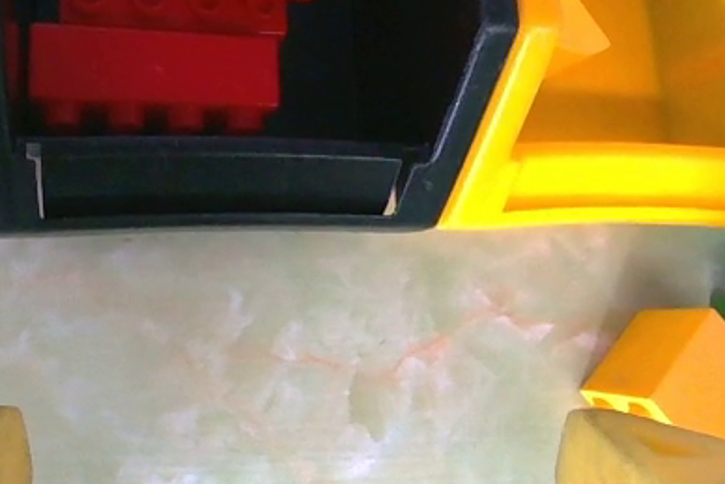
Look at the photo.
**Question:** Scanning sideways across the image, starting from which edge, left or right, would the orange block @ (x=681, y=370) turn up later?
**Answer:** Left.

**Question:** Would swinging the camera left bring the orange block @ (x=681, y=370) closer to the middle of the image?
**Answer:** No.

